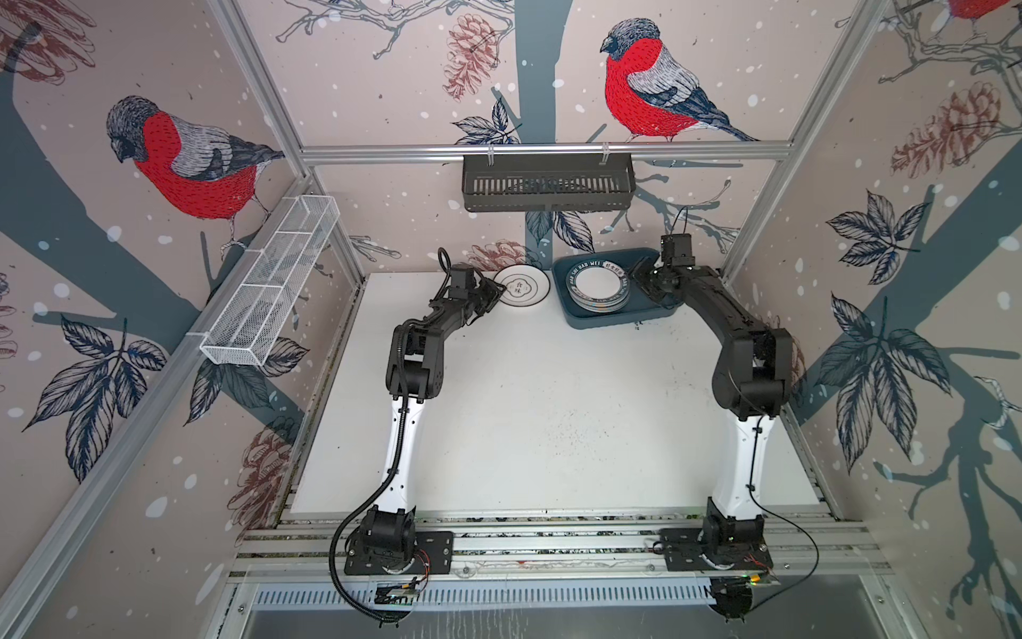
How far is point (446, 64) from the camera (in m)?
0.827
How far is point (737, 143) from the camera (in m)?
0.944
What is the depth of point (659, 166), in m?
1.004
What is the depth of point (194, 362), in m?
0.612
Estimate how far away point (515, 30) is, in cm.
79.1
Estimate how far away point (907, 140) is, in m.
0.661
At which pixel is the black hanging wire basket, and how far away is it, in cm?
(522, 183), 107.5 cm
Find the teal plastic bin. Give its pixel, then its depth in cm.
(577, 316), 107.6 cm
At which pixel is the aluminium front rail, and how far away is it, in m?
(488, 547), 0.757 m
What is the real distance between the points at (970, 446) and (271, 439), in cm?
124.6
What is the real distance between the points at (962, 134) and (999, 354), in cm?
32.5
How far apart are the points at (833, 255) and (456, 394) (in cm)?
89.1
